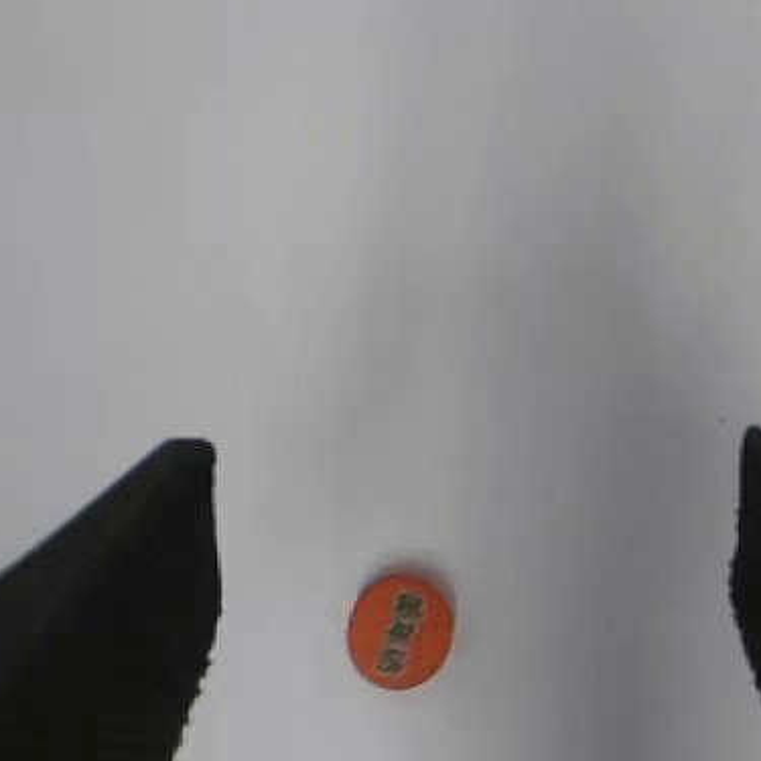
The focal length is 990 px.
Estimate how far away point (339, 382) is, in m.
0.274
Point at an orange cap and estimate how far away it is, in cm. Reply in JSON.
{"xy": [402, 624], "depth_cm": 25.9}
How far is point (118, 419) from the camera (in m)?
0.269
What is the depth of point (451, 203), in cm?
28.5
